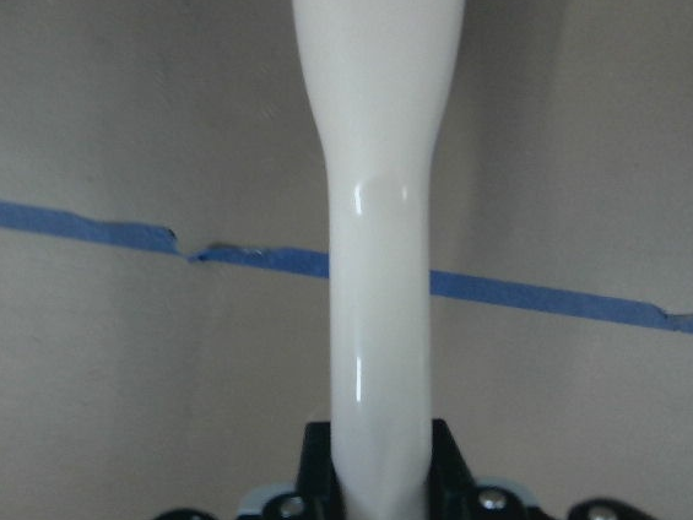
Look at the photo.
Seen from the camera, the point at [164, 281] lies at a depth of 212mm.
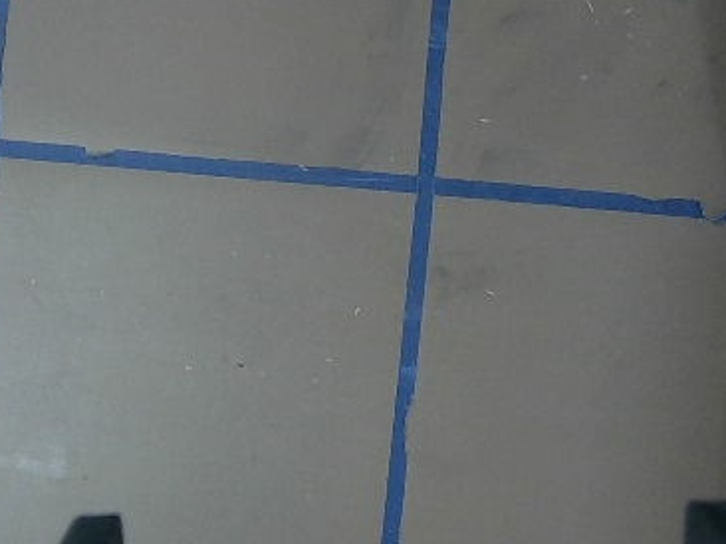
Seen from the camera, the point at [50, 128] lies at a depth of 498mm.
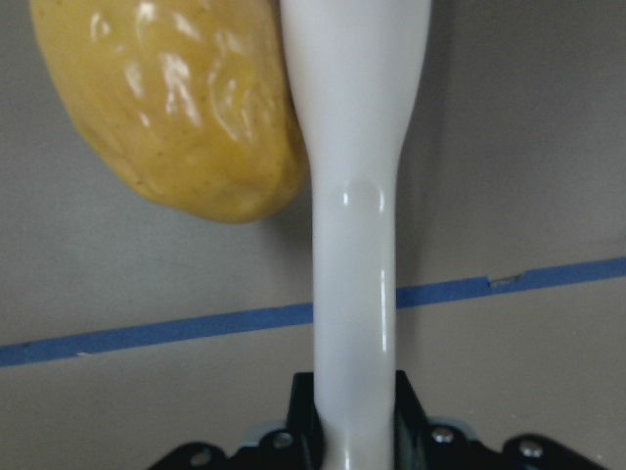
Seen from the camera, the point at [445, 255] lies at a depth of 193mm.
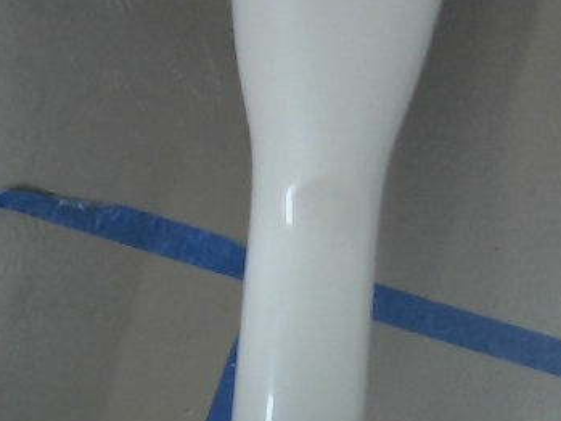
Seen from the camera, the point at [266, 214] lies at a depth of 133mm.
